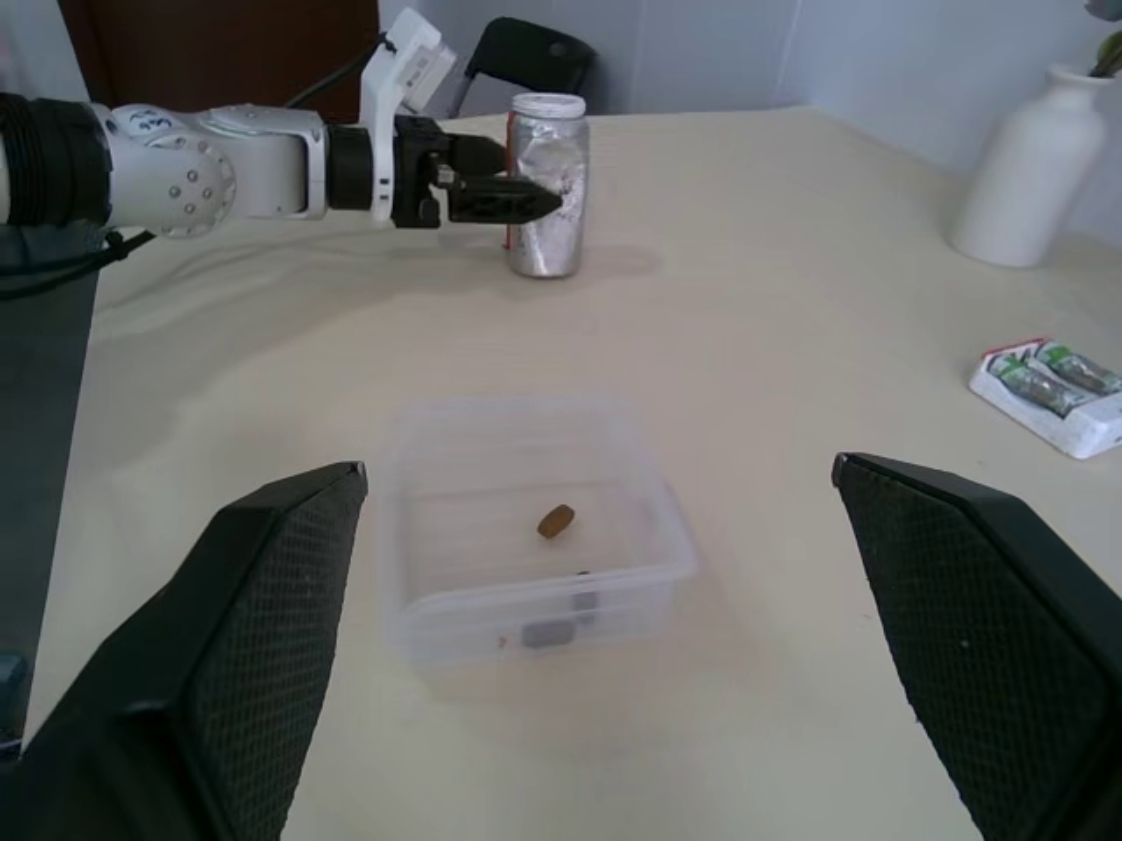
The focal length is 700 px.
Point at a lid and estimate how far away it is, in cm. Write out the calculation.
Position in the image: (547, 106)
Edges: (512, 106), (584, 106)
Span in the image = 584 - 512 = 72 px
Real span ≈ 4.4 cm
Distance from the camera = focal length · real span / span in the image = 700 · 4.4 / 72 = 42.8 cm
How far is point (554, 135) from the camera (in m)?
0.421
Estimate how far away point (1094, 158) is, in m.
0.524
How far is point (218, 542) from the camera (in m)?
0.070
